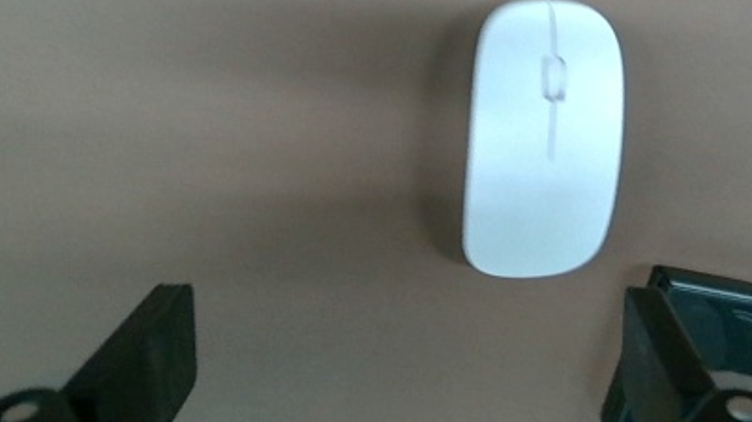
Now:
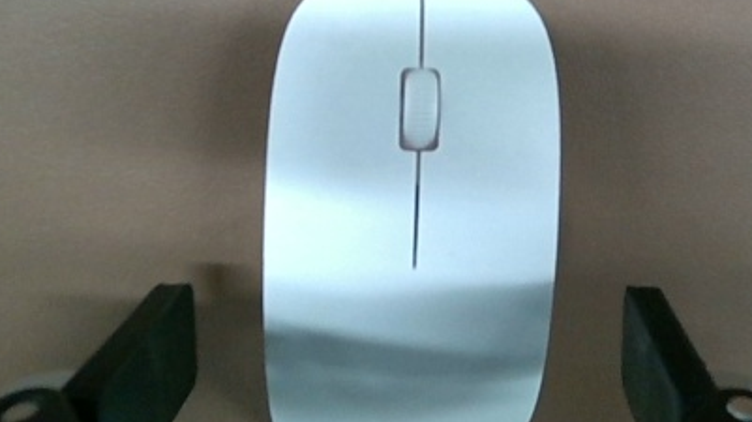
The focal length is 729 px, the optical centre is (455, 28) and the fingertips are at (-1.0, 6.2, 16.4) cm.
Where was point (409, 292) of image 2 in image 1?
[546, 172]
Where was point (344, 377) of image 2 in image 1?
[509, 220]
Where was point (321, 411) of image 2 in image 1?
[495, 241]
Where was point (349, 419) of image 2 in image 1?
[509, 245]
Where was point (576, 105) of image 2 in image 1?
[629, 74]
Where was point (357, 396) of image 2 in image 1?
[515, 232]
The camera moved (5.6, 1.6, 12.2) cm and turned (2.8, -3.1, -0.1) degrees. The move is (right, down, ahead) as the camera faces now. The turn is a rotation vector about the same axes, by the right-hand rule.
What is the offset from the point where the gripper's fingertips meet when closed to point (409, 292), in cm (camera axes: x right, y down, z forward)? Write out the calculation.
Match in image 1: (546, 172)
Lens distortion: small
With the camera's turn undone = (546, 172) rotated by (-2.8, 3.1, 0.1) degrees = (587, 211)
Disparity in x = 587 - 409 = 178 px
Pixels from centre = 587 - 455 = 132 px
Depth = (focal length · move right - pixels from centre · move ahead) / disparity = (729 · 5.6 - 132 · 12.2) / 178 = (4082.4 - 1610.4) / 178 = 2472 / 178 = 13.9 cm
Right of the camera = (x - centre x) · depth / focal length = (409 - 455) · 13.9 / 729 = -0.9 cm
Down from the camera = (y - centre y) · depth / focal length = (292 - 28) · 13.9 / 729 = 5.0 cm
From the fingertips = (right, down, depth) - fingertips = (-0.9, 5.0, 13.9) - (-1.0, 6.2, 16.4) = (0.1, -1.2, -2.5) cm
Between the fingers? maybe
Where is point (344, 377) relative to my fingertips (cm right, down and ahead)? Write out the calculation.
Match in image 1: (509, 220)
Lens distortion: small
With the camera's turn undone = (509, 220) rotated by (-2.8, 3.1, 0.1) degrees = (550, 260)
Disparity in x = 550 - 344 = 206 px
Pixels from centre = 550 - 455 = 95 px
Depth = (focal length · move right - pixels from centre · move ahead) / disparity = (729 · 5.6 - 95 · 12.2) / 206 = (4082.4 - 1159) / 206 = 2923.4 / 206 = 14.2 cm
Right of the camera = (x - centre x) · depth / focal length = (344 - 455) · 14.2 / 729 = -2.2 cm
Down from the camera = (y - centre y) · depth / focal length = (377 - 28) · 14.2 / 729 = 6.8 cm
From the fingertips = (right, down, depth) - fingertips = (-2.2, 6.8, 14.2) - (-1.0, 6.2, 16.4) = (-1.2, 0.6, -2.2) cm
Between the fingers? yes
